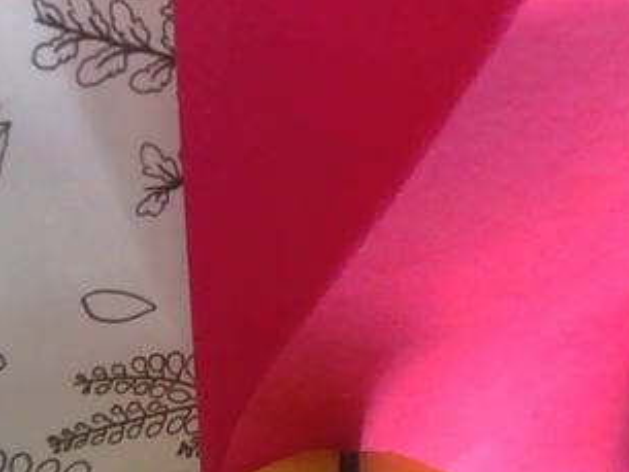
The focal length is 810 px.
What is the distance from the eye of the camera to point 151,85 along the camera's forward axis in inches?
2.96

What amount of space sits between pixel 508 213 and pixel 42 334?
51 mm

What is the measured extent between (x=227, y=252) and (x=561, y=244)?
0.133ft

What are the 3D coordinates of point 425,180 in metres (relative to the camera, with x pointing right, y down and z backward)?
(0.012, -0.006, -0.086)

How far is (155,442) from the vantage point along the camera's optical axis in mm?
86

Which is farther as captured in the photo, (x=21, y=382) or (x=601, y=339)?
(x=601, y=339)

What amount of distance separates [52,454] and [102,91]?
0.036m

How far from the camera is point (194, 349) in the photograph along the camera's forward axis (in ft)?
0.277

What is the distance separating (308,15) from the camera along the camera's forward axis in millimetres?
77

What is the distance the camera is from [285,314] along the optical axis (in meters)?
0.086

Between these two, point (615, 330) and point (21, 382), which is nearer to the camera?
point (21, 382)

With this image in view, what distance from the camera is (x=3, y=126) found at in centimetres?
7.1

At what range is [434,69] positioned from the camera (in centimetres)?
8.2

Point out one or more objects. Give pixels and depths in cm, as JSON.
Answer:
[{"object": "paper", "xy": [491, 13], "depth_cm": 8.2}]

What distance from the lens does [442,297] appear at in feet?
0.300

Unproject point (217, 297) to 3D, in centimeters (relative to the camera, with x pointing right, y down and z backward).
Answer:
(-1.0, 0.6, -8.4)
